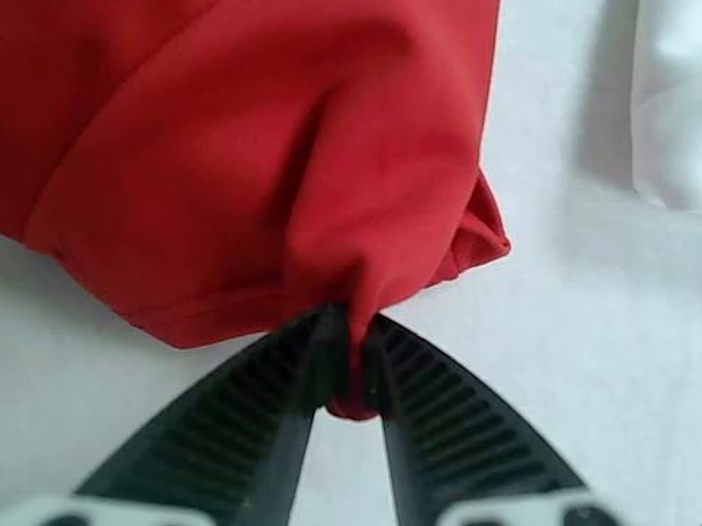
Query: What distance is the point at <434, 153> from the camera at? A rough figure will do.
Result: around 0.14 metres
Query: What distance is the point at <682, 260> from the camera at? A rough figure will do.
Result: around 0.18 metres
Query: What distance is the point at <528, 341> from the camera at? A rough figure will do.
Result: around 0.18 metres
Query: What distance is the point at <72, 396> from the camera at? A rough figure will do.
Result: around 0.17 metres
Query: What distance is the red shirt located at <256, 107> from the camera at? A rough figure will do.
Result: around 0.13 metres
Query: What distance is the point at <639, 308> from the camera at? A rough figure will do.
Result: around 0.18 metres
